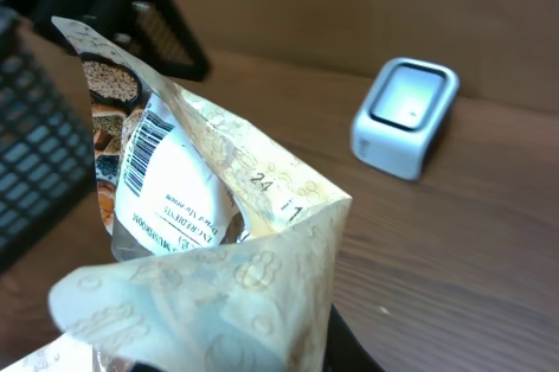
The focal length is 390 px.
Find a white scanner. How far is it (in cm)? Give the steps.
Pixel: (416, 87)
Edges: (377, 167), (425, 62)
Size in pixels = √((425 - 377)² + (167 - 62)²) = 115 px
Actual size ≈ 13.9 cm
Distance from the camera = focal length · actual size / size in pixels = 390 · 13.9 / 115 = 47.1 cm
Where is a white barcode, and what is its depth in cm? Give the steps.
Pixel: (155, 128)
Edges: (127, 184), (159, 118)
Size in pixels = √((159 - 127)² + (184 - 118)²) = 73 px
Actual size ≈ 2.1 cm
Distance from the camera = focal length · actual size / size in pixels = 390 · 2.1 / 73 = 11.2 cm
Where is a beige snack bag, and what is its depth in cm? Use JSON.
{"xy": [220, 307], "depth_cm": 6.0}
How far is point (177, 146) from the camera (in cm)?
10.5
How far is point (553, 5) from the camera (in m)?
0.395
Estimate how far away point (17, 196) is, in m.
0.538
